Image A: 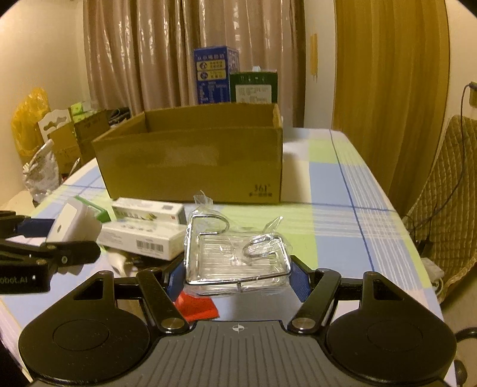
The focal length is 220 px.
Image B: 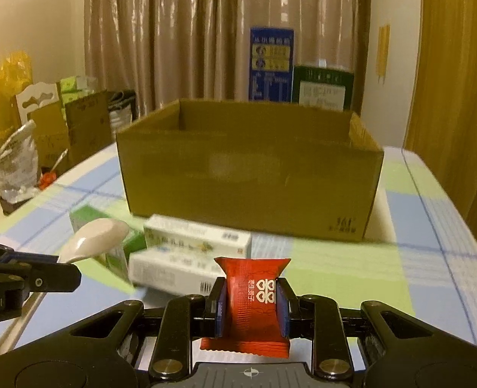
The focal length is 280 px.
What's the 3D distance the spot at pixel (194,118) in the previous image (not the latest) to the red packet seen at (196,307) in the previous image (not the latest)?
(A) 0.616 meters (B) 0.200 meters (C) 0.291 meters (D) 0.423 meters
D
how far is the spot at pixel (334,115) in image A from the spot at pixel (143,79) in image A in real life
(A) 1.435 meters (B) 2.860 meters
A
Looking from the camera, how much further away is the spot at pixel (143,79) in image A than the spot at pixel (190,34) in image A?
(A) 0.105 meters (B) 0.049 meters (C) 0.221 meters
C
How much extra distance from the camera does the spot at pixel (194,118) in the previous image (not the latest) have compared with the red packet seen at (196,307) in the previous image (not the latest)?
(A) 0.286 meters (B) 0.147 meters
A
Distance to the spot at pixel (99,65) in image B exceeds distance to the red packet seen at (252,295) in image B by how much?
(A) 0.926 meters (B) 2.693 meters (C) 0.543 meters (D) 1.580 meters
D
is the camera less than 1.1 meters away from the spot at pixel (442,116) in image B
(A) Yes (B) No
A
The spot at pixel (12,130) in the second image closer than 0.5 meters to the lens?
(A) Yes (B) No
B
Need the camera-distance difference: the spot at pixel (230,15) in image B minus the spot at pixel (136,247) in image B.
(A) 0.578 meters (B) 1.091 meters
B
